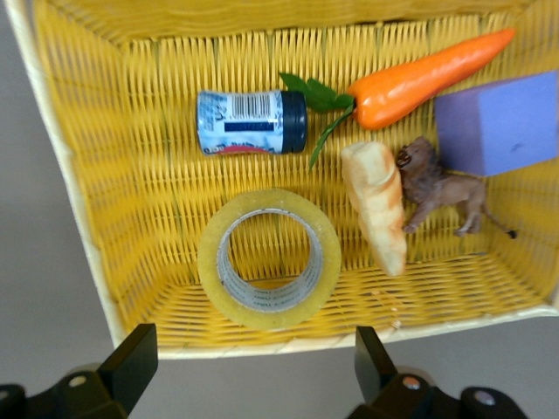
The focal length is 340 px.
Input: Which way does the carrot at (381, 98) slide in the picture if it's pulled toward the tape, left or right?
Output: left
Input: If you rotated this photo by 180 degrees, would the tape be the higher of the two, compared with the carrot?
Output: yes
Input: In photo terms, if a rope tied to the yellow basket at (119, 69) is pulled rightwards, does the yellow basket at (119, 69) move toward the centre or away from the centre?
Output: toward the centre
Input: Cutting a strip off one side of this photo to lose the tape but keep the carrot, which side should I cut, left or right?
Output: left
